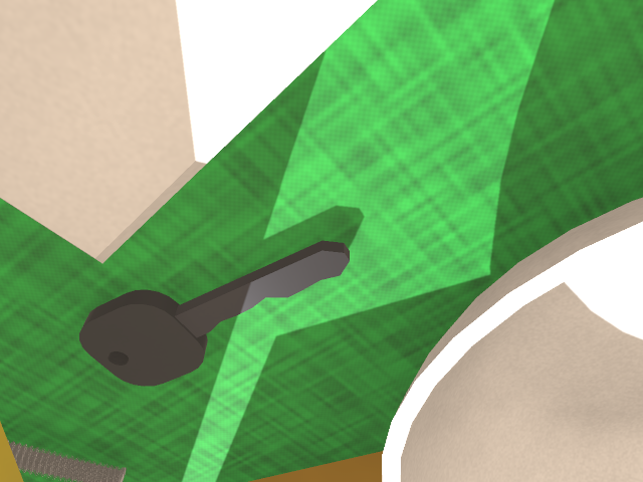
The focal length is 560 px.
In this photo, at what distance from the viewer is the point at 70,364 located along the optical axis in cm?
11.6

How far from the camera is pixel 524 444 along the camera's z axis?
120mm

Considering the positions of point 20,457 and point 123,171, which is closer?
point 123,171

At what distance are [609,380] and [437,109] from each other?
69mm

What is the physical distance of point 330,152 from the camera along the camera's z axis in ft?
0.281

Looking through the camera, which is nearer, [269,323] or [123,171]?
[123,171]

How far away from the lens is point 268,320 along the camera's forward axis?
0.108m

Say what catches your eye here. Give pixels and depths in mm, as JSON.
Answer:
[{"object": "key", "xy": [177, 331], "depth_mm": 104}, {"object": "bowl", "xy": [590, 344], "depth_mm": 105}]

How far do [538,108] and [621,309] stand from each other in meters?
0.043

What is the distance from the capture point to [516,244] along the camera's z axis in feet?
0.315

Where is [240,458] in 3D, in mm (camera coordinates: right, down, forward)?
(-20, 53, 136)

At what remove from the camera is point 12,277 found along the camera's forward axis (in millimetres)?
102

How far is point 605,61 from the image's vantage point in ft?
0.251

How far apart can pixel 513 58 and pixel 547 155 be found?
0.056ft

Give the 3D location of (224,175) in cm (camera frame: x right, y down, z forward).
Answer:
(-1.5, -1.0, 8.8)

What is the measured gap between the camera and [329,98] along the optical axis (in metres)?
0.080

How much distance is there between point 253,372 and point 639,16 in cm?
9.1
